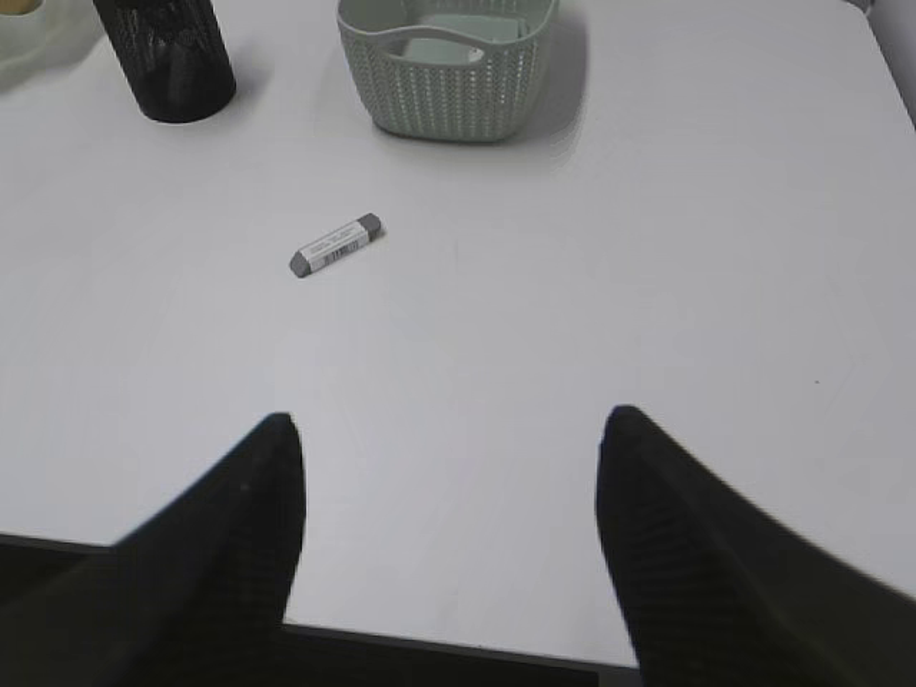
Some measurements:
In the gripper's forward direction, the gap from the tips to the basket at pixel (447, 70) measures 0.390 m.
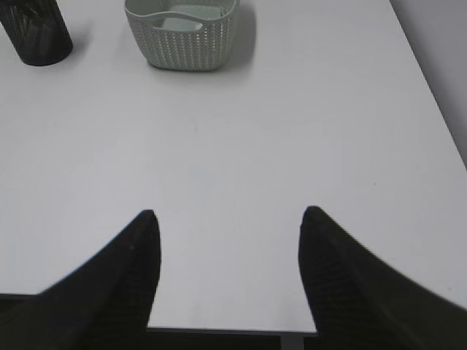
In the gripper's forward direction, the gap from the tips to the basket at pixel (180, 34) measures 0.387 m.
